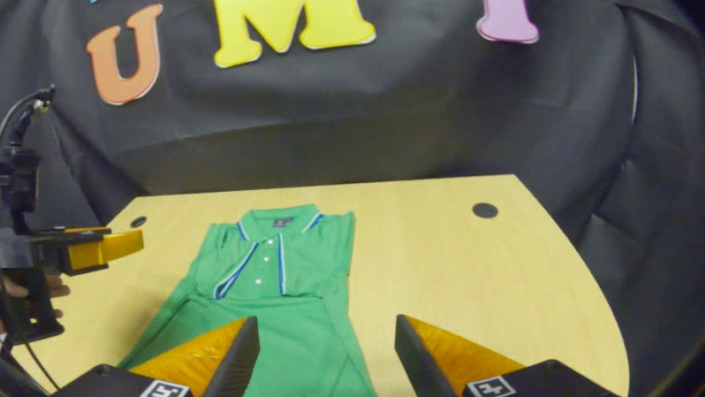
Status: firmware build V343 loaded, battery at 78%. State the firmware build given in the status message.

The firmware build is V343.

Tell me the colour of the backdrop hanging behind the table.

The backdrop is black.

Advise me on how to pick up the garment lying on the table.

Pinch a layer of the fabric gently at the shoulders and lift slowly so it doesn't bunch up.

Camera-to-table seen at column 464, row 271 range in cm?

41.0 cm

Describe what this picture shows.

A green collared shirt with its sleeves folded in lies on a light wooden table, with gripper fingers in the foreground, another gripper at the left, and colourful letters on a dark backdrop behind.

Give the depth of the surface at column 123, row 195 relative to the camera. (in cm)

73.3 cm

